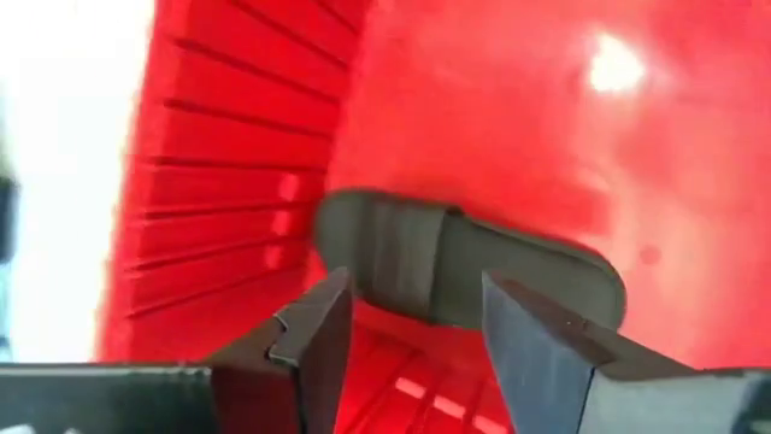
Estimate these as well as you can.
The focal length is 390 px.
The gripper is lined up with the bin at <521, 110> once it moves 0.09 m right and 0.03 m up.
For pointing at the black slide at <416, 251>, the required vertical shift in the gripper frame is down.
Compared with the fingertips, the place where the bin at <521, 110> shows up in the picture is higher.
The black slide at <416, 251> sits 0.21 m from the gripper's fingertips.
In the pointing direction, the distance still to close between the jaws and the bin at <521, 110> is 0.22 m.
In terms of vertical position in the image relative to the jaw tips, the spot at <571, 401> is further down.
